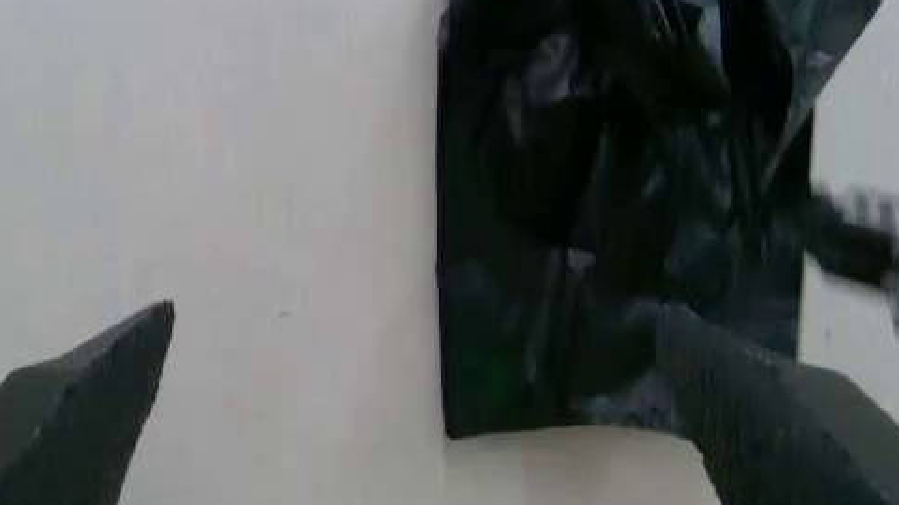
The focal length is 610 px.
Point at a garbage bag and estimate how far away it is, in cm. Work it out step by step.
Location: (647, 27)
Edge pixels: (438, 153), (810, 153)
Apparent span = 810 − 438 = 372 px
Real span ≈ 30.4 cm
Depth = focal length × real span ÷ apparent span = 610 × 30.4 ÷ 372 = 49.8 cm
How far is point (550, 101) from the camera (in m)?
0.464
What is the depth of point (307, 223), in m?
0.506
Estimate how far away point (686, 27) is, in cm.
45.4
